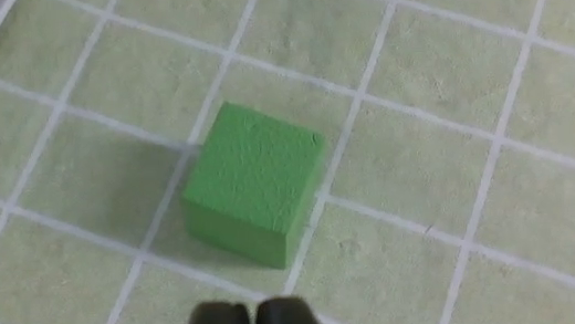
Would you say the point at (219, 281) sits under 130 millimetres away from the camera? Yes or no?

No

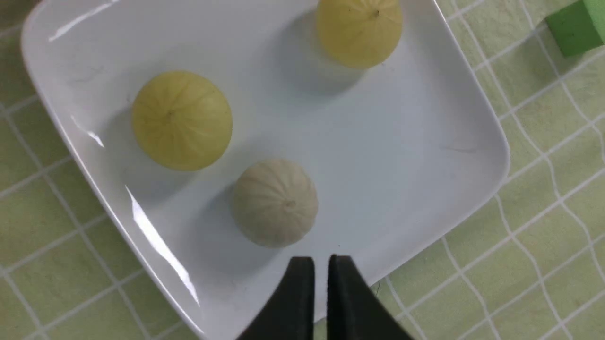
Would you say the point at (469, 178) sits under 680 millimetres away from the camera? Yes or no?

Yes

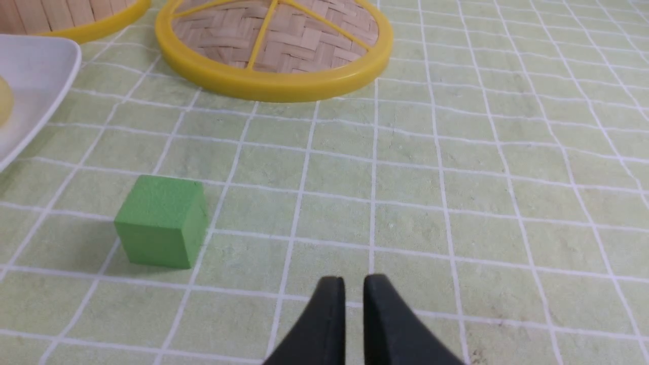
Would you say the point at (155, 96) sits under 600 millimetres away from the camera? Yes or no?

Yes

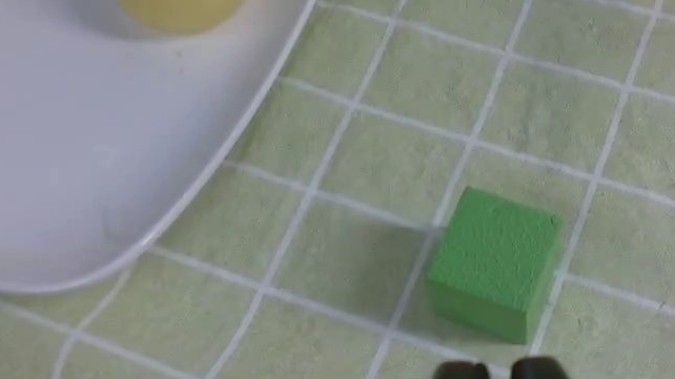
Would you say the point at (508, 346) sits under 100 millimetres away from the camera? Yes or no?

No

